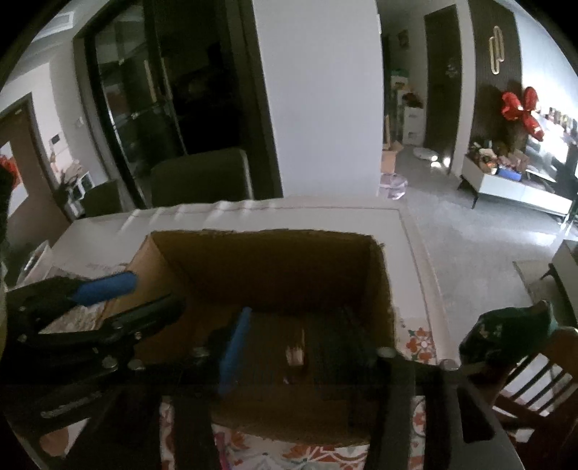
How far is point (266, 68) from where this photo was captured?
830 mm

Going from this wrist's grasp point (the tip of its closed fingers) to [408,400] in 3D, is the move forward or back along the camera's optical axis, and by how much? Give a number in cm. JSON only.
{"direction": "back", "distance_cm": 8.0}

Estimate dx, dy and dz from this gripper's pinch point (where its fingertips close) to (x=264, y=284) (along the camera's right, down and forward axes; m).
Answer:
(-0.031, 0.001, 0.105)

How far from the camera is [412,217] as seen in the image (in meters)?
0.41

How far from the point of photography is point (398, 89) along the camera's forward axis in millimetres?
2497

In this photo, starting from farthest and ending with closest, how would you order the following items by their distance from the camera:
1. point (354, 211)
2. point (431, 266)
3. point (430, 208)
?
point (430, 208) → point (354, 211) → point (431, 266)

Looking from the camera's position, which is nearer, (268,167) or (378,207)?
(378,207)

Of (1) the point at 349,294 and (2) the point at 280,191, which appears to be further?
(2) the point at 280,191

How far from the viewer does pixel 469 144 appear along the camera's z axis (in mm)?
1443

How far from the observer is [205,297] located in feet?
0.95

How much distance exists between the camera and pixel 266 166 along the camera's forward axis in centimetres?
132.1

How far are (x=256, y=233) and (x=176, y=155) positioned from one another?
157.5 cm

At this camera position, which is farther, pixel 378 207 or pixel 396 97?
pixel 396 97

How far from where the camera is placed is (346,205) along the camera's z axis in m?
0.47

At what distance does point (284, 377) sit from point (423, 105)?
11.437 feet

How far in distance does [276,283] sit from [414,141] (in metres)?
3.37

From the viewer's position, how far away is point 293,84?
34.97 inches

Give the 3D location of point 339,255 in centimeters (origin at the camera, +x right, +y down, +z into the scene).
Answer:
(3.9, 0.5, 18.5)

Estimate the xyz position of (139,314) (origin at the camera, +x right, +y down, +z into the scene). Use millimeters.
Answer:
(-80, 34, 93)

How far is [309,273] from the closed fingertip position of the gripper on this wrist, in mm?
82

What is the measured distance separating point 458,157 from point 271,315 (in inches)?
98.02

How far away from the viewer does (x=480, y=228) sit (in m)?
1.35

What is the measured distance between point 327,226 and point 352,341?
34.5cm

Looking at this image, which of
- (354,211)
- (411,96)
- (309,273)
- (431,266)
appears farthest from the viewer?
(411,96)

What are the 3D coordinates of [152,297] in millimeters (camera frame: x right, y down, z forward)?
(-155, 53, 209)

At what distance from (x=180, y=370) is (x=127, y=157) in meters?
2.05

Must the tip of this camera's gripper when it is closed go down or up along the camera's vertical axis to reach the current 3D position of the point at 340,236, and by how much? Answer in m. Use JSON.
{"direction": "up", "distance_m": 0.046}
